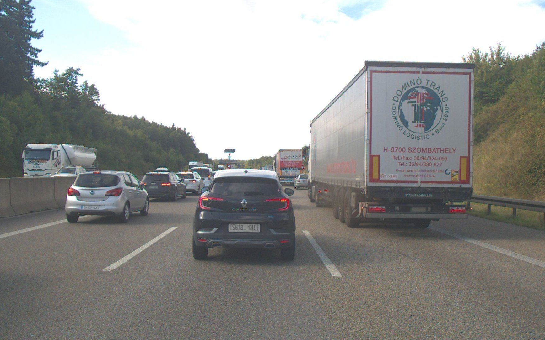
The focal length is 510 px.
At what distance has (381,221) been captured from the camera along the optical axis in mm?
16179

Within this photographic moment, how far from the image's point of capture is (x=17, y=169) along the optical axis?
62.0 m

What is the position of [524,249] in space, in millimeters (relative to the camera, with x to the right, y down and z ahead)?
(5199, 1575, 10353)

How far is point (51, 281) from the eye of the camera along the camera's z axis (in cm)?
709

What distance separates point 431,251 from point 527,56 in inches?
2072

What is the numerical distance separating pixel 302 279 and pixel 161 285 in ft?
6.61

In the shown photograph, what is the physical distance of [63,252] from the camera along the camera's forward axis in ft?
31.4

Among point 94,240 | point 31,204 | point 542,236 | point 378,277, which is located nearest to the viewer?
point 378,277

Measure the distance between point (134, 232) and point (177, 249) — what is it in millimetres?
3102

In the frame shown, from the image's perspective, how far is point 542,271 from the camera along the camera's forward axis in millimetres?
8106

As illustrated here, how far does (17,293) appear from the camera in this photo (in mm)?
6437

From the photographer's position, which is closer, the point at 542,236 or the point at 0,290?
the point at 0,290

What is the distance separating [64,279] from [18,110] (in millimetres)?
73683

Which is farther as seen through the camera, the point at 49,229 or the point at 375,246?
the point at 49,229

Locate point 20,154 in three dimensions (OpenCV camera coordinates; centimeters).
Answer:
(-3184, -189, 6477)

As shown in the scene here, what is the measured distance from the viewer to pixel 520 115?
123 ft

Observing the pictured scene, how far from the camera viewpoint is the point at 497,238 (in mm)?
12223

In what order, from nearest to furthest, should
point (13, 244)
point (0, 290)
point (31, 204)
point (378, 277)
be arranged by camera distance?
point (0, 290), point (378, 277), point (13, 244), point (31, 204)

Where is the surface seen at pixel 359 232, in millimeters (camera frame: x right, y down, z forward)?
(2282, 1566, 13213)

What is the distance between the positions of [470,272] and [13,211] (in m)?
14.2

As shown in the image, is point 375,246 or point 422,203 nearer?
point 375,246

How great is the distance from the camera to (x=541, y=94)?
36436 millimetres

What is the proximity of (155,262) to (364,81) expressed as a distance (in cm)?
626
